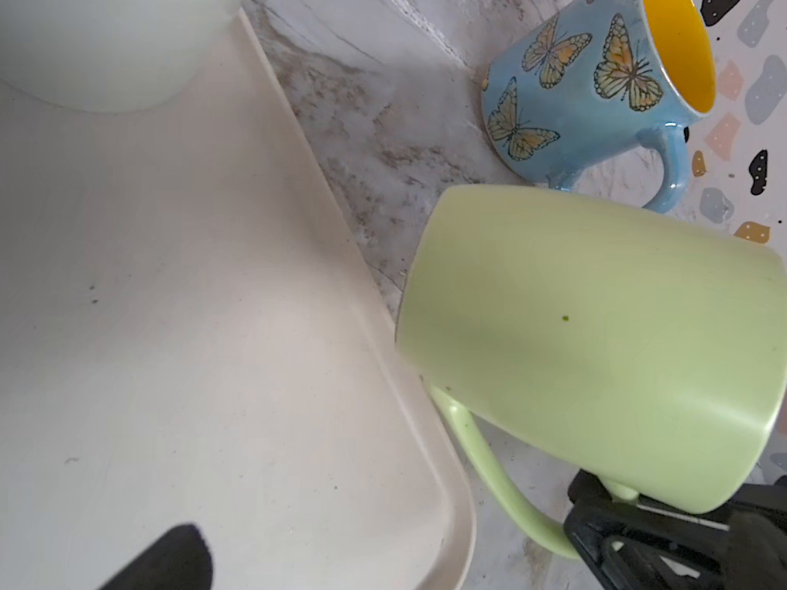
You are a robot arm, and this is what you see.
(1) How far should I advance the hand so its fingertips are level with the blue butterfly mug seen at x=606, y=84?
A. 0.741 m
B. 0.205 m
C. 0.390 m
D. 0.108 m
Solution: B. 0.205 m
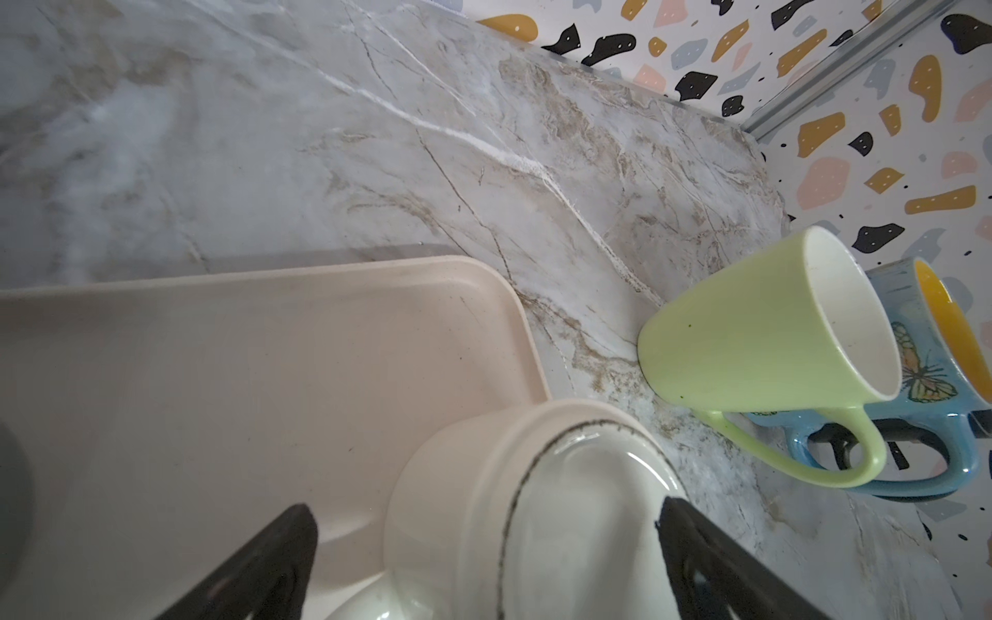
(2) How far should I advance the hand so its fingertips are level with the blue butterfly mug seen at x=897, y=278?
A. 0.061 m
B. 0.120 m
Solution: B. 0.120 m
